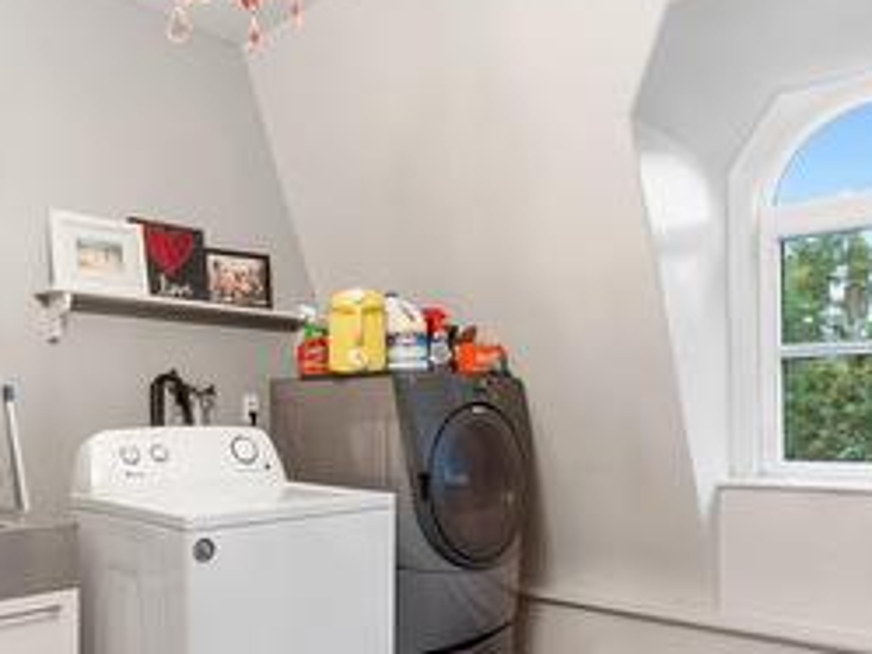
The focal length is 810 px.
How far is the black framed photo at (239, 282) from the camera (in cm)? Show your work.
Edges: (206, 278), (272, 278)
Actual span ≈ 25.3 cm
Span in the image = 272 - 206 = 66 px
Depth = focal length * actual span / span in the image = 810 * 25.3 / 66 = 310.5 cm
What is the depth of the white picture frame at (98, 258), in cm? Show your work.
Edges: (49, 253), (144, 253)
Actual span ≈ 31.6 cm
Span in the image = 144 - 49 = 95 px
Depth = focal length * actual span / span in the image = 810 * 31.6 / 95 = 269.4 cm
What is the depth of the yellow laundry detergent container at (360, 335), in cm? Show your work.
Edges: (355, 288), (355, 373)
Actual span ≈ 27.7 cm
Span in the image = 373 - 288 = 85 px
Depth = focal length * actual span / span in the image = 810 * 27.7 / 85 = 264.0 cm
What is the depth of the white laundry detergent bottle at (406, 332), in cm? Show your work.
Edges: (403, 297), (406, 370)
Actual span ≈ 23.4 cm
Span in the image = sqrt((406 - 403)^2 + (370 - 297)^2) = 73 px
Depth = focal length * actual span / span in the image = 810 * 23.4 / 73 = 259.6 cm
